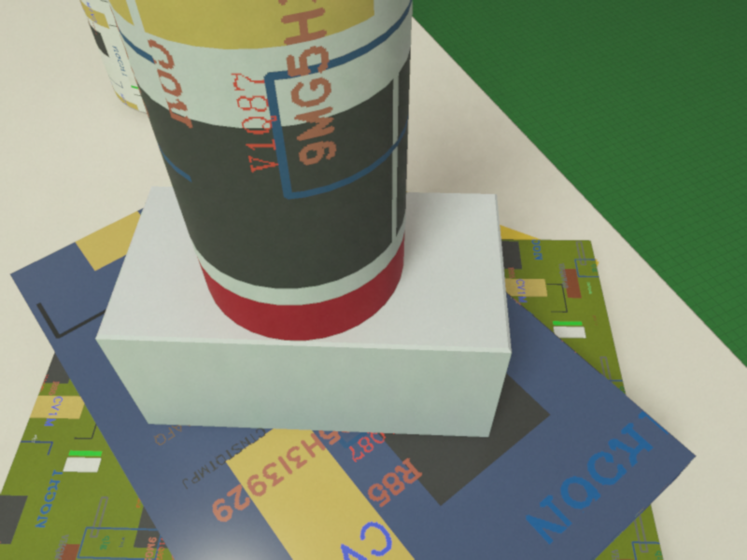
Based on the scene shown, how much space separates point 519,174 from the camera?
32.9 cm

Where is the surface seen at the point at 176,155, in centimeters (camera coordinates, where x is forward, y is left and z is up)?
(12.5, 3.7, 2.3)

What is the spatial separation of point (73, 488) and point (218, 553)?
0.201ft

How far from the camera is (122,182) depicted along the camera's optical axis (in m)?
0.330

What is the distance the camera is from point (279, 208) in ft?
0.414

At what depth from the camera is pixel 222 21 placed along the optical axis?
0.096 m

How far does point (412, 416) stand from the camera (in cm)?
18.9

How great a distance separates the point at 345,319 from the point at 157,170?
21.2cm

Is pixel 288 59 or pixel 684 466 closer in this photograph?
pixel 288 59

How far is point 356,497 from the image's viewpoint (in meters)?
0.187

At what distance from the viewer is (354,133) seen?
0.390 feet

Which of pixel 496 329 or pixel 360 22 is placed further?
pixel 496 329

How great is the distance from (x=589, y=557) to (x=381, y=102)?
13.2 cm

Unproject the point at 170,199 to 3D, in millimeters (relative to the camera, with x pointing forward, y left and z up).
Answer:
(193, 59, 23)

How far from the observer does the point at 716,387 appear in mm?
254

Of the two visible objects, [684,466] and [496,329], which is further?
[684,466]

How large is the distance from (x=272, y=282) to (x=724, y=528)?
0.178 m
